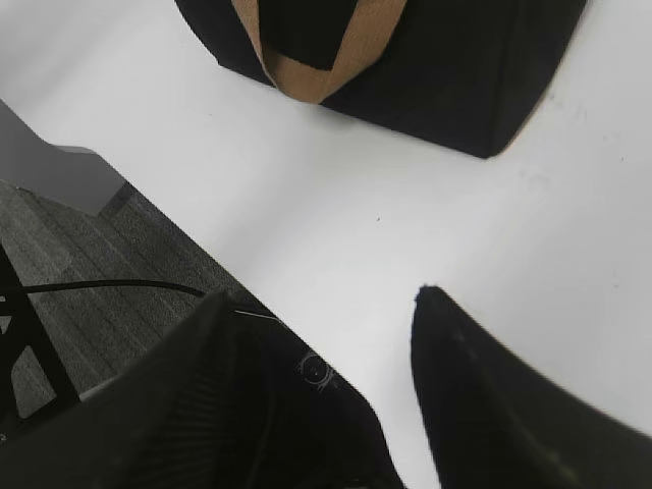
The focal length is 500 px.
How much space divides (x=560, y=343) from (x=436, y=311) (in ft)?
0.77

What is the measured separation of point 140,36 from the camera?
45.5 centimetres

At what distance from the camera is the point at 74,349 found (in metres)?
1.25

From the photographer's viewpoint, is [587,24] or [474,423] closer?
[474,423]

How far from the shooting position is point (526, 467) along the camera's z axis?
0.06m

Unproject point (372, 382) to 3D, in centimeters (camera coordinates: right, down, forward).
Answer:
(2.9, 10.3, 32.9)

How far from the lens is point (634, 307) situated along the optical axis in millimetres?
296

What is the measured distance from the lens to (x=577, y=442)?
63 mm

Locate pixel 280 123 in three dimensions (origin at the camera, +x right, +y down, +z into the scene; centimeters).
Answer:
(-3.8, -8.1, 39.4)

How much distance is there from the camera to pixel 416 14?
0.829 feet

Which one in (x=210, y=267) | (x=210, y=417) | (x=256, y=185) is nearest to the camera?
(x=210, y=417)

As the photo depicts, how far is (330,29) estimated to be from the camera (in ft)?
0.95

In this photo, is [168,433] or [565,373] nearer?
[168,433]

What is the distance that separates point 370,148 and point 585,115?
143 millimetres

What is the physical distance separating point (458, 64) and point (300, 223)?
0.526ft

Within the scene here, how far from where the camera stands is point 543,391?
0.255 feet

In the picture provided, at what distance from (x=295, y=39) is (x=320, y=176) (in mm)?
102

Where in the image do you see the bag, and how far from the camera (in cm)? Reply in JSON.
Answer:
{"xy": [448, 71], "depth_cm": 27.7}
